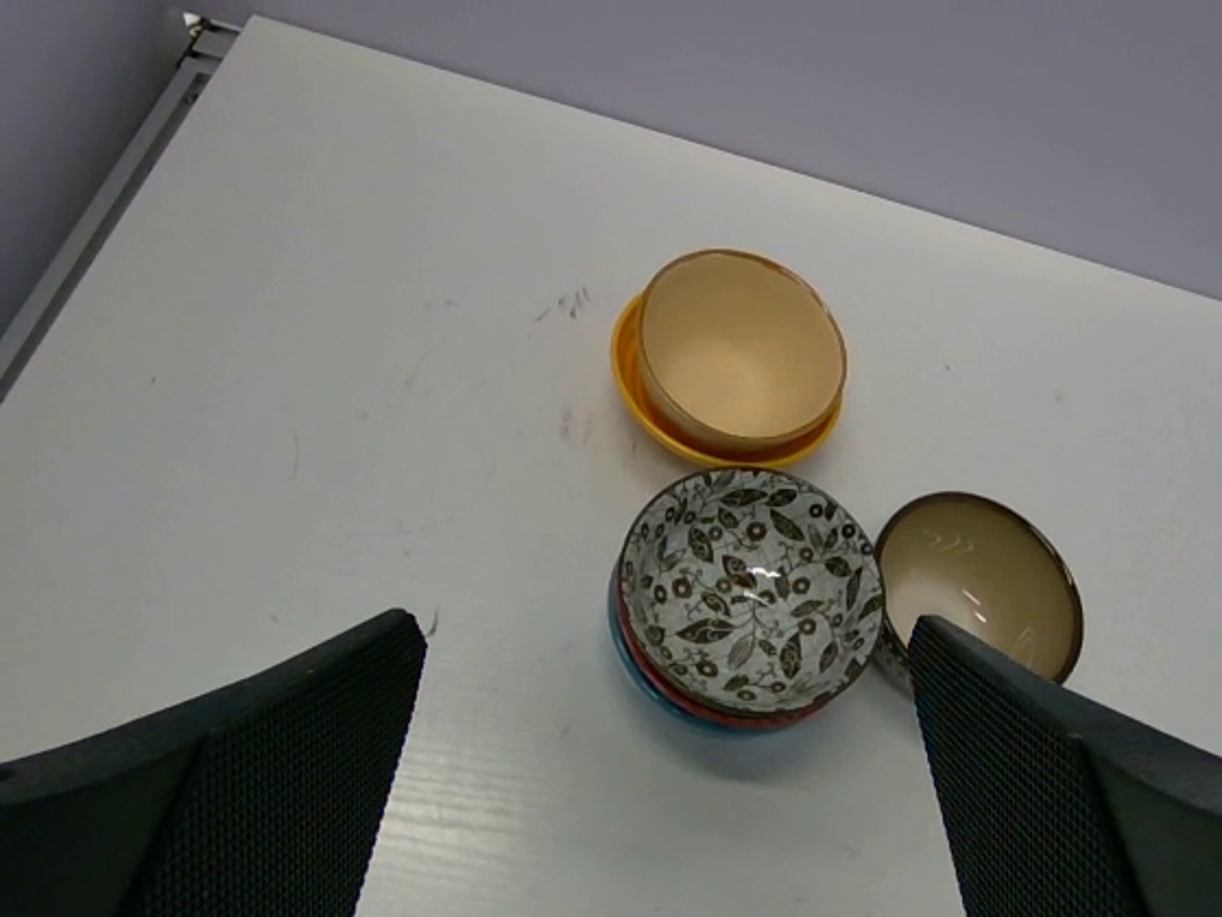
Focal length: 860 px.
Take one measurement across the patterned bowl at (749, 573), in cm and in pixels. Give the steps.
Physical size ≈ 11.4 cm
Edge pixels: (620, 592), (882, 592)
Size in pixels = 882 - 620 = 262 px
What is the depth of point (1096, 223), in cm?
60.9
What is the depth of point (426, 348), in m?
0.466
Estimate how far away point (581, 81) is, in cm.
56.3
